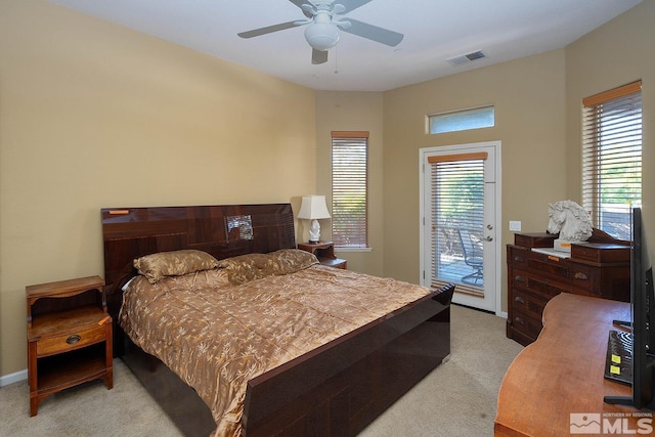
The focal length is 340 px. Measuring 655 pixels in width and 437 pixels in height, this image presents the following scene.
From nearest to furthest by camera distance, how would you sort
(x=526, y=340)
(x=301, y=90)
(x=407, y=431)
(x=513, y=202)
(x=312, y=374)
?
(x=312, y=374), (x=407, y=431), (x=526, y=340), (x=513, y=202), (x=301, y=90)

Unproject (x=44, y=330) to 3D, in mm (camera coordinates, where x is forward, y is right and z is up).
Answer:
(2400, -1988, -784)

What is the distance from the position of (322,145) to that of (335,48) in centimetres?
155

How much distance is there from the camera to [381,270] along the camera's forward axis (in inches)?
207

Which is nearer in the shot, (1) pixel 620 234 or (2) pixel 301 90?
(1) pixel 620 234

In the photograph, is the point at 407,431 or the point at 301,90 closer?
the point at 407,431

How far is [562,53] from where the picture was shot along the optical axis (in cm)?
368

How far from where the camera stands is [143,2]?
2.76m

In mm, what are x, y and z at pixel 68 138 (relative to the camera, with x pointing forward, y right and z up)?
(2879, -2186, 673)

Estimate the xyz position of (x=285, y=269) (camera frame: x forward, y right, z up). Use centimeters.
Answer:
(364, -45, -54)

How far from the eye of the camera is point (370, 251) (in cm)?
518

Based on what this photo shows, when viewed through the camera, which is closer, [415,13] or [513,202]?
[415,13]

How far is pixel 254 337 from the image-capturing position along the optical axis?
6.39ft

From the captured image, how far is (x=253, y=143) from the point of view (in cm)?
425

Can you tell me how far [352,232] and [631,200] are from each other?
3184 mm

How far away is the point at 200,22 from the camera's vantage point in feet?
10.1

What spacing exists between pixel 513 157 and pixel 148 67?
407 cm

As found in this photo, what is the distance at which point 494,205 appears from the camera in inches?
165

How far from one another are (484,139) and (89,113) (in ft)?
13.8

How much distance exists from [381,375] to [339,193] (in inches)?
126

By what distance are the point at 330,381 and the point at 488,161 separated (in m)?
3.49

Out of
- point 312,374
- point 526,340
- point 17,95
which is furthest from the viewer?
point 526,340

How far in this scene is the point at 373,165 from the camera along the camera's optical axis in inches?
203
